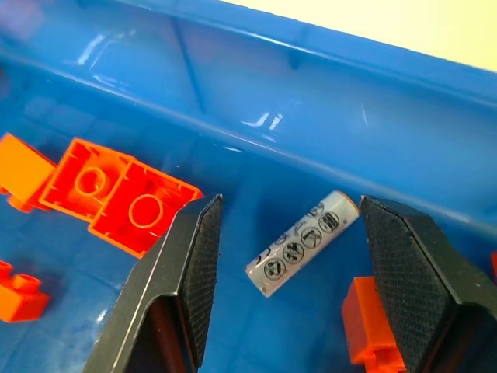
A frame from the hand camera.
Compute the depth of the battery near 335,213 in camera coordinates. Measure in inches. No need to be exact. ~5 in
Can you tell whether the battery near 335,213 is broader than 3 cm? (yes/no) No
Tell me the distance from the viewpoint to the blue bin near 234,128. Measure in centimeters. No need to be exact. ~15 cm
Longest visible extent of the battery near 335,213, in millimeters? ~53 mm
